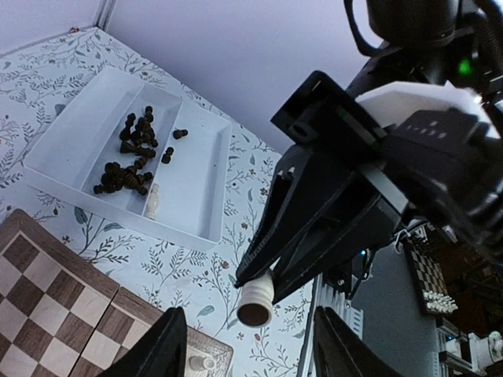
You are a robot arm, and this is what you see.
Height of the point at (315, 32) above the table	9.9 inches.
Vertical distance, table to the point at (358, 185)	10.1 inches.
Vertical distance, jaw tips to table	8.4 inches.
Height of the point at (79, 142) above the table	0.0 inches.
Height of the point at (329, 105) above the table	10.7 inches.
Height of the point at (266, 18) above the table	8.4 inches.
